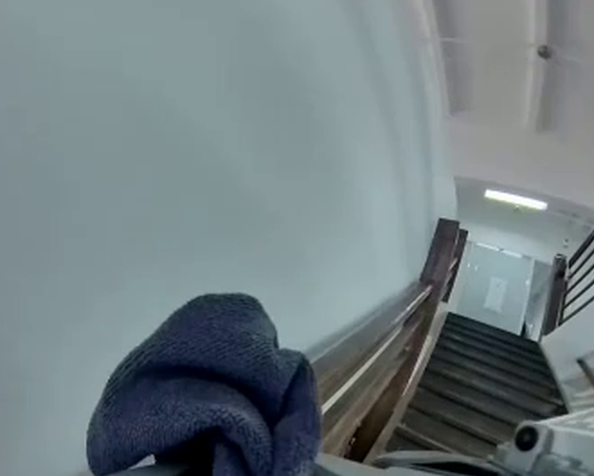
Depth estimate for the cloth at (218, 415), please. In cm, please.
Maybe 6.6 cm.
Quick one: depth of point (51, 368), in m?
0.153 m, roughly.
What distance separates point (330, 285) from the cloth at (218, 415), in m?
Estimated: 0.506 m.
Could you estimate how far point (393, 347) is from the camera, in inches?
I'd say 39.0 in.
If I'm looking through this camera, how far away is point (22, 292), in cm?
Point (22, 292) sits about 14.1 cm away.
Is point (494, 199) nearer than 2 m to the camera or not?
No
